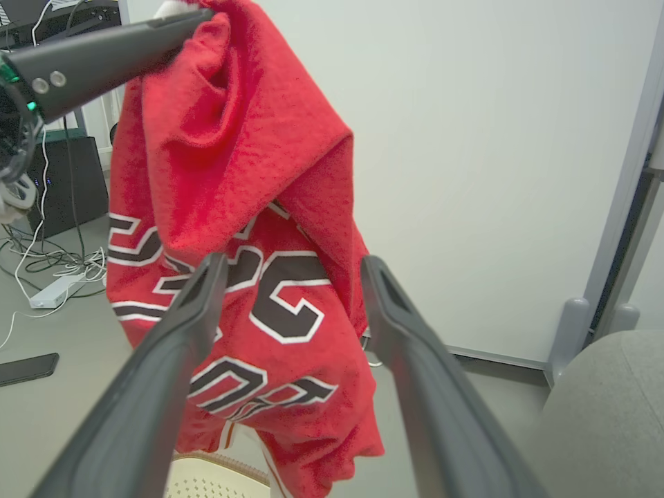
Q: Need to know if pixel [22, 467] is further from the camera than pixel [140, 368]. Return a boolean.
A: True
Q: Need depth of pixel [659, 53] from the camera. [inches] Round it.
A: 20 inches.
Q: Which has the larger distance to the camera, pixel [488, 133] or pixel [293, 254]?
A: Pixel [488, 133].
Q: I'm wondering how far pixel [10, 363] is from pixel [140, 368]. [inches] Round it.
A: 44 inches.
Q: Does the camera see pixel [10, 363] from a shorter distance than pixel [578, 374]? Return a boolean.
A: False
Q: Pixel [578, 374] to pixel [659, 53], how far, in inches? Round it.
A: 19 inches.
